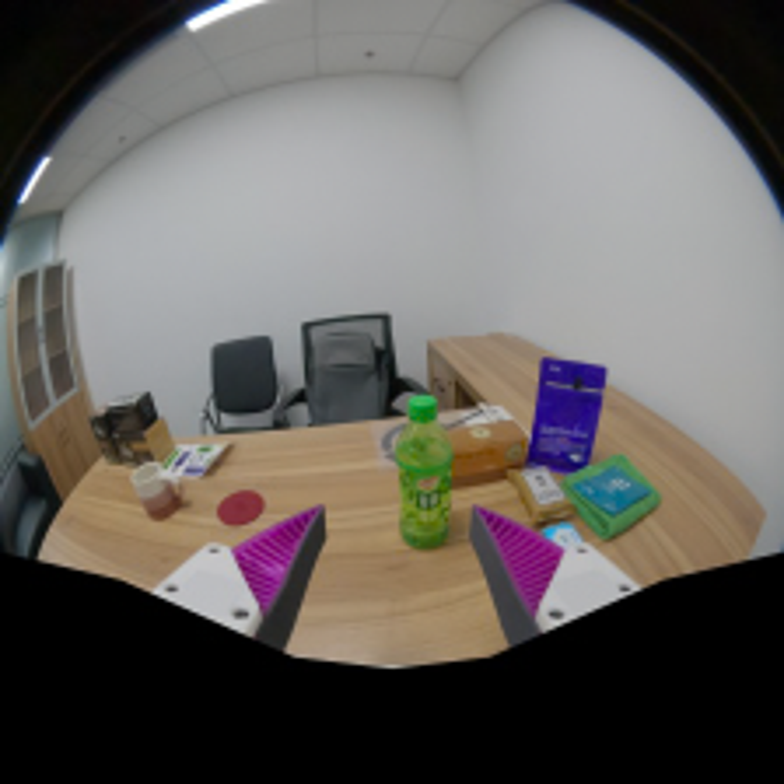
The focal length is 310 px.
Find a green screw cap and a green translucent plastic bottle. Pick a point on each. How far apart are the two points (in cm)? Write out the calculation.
Green screw cap: pixel (421, 407), depth ≈ 30.5 cm
Green translucent plastic bottle: pixel (421, 453), depth ≈ 30.8 cm
Difference in the image plane ≈ 4.7 cm
Depth difference = 30.8 − 30.5 = 0.3 cm
Total distance = √(difference in the image plane² + depth difference²) = √(4.7² + 0.3²) = 4.7 cm
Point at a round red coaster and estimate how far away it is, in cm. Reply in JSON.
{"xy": [243, 509], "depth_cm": 43.5}
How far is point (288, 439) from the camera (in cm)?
65.7
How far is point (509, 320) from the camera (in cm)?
142.3
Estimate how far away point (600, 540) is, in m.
0.31
